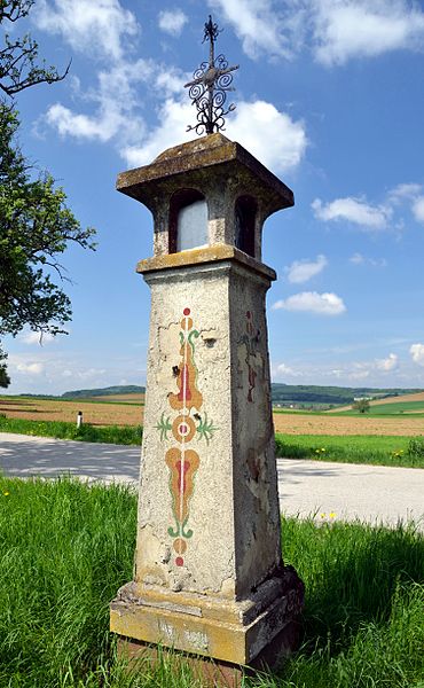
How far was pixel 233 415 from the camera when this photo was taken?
8.35ft

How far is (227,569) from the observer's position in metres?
2.47

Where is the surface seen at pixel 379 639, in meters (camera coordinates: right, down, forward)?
(0.85, 1.49, 2.67)

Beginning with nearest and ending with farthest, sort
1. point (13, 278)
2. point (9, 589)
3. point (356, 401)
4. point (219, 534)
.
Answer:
point (219, 534), point (9, 589), point (13, 278), point (356, 401)

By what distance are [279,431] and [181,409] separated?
902 inches

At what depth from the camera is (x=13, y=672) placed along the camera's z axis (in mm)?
2455

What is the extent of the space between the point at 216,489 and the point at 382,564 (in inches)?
65.5

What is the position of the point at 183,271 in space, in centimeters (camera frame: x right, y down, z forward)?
(-15, -38, 274)

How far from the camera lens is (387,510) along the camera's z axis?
7.00m

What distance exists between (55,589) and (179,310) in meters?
1.76

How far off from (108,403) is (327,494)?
4275 cm

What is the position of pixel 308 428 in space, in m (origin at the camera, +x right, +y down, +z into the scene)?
(5.09, 4.43, 27.69)

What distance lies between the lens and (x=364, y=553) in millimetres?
3711

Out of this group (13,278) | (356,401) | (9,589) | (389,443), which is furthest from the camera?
(356,401)

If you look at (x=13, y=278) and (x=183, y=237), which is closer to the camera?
(x=183, y=237)

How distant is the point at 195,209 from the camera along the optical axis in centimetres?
285

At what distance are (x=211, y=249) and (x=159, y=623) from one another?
1825mm

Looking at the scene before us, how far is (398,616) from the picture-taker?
2.92 metres

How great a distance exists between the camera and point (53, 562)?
3.29 m

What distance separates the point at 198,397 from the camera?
2635 millimetres

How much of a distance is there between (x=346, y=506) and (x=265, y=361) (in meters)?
5.02

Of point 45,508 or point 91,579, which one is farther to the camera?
point 45,508

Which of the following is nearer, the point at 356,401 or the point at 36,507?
the point at 36,507
